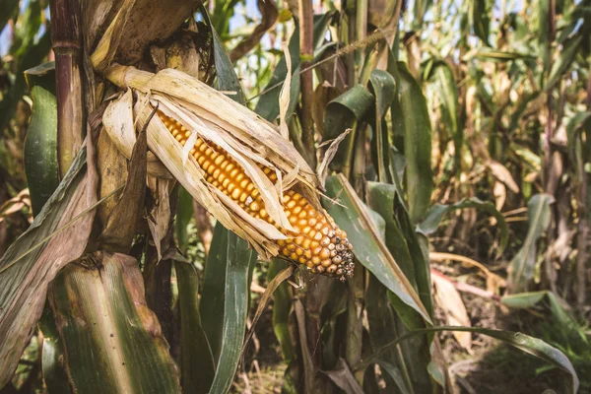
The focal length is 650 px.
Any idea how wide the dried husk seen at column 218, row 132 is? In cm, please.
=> About 7.3 centimeters, judging by the image.
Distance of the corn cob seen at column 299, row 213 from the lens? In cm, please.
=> Approximately 46.3 centimeters.
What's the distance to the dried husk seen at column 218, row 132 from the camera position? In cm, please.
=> 48.3 centimeters.
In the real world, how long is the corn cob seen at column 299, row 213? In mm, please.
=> Roughly 175 millimeters.
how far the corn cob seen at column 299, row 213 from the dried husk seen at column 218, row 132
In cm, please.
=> Close to 8.7 centimeters.
